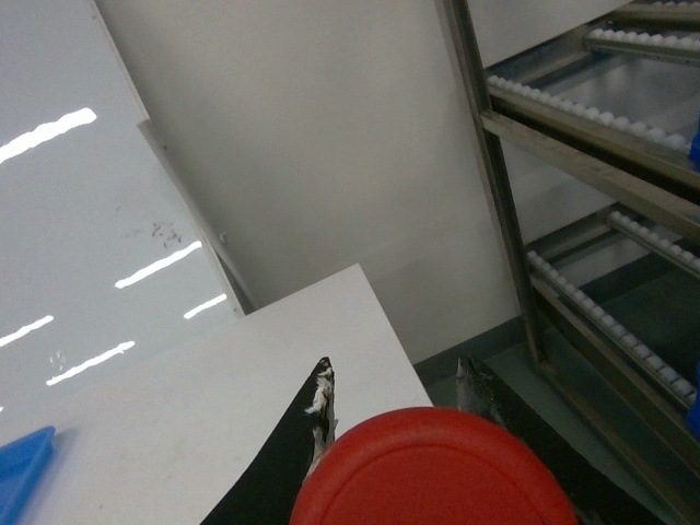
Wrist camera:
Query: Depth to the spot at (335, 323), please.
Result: 72.4 centimetres.
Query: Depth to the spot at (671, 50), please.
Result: 92.2 centimetres.
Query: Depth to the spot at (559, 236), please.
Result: 134.2 centimetres.
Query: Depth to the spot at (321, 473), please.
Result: 7.2 centimetres.
